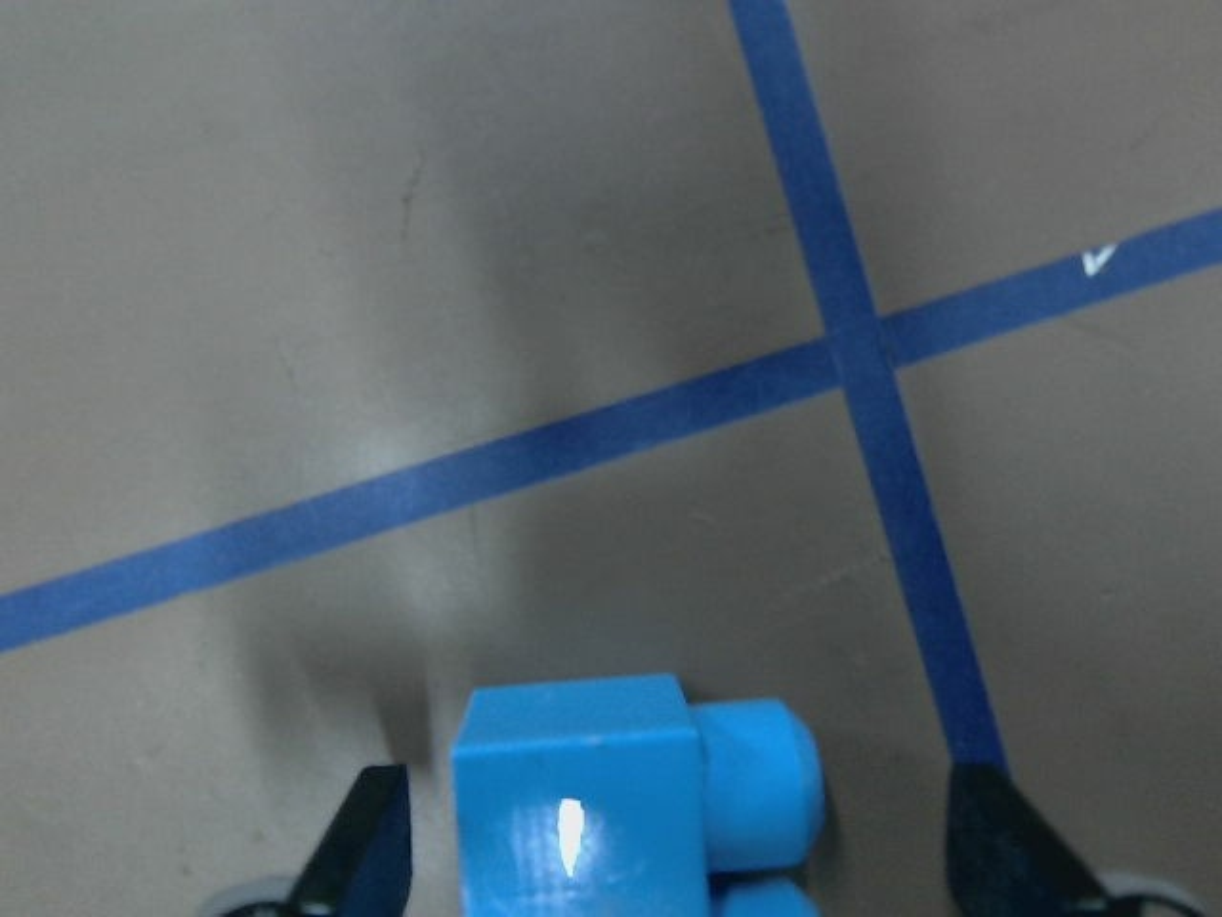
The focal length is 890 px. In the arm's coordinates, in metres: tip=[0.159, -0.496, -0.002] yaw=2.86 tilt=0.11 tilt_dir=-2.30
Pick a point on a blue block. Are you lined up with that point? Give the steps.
Blue block: at (604, 793)
Spot straight below the gripper: (684, 779)
Error right in the picture ≈ -0.015 m
Error up in the picture ≈ 0.008 m
Picture right, in the arm's axes = (cos(yaw), sin(yaw)) = (cos(2.86), sin(2.86)) = (-0.961, 0.278)
Picture up, in the arm's axes = (-sin(yaw), cos(yaw)) = (-0.278, -0.961)
Move = error right · picture right + error up · picture up = -0.015 · (-0.961, 0.278) + 0.008 · (-0.278, -0.961) = (0.012, -0.012) m
Goal = tip + move = (0.159, -0.496) + (0.012, -0.012) = (0.171, -0.508) m
Distance to move = √(0.012² + (-0.012)²) = 0.017 m
Lined up (within 0.02 m)? 0.017 < 0.02, so yes
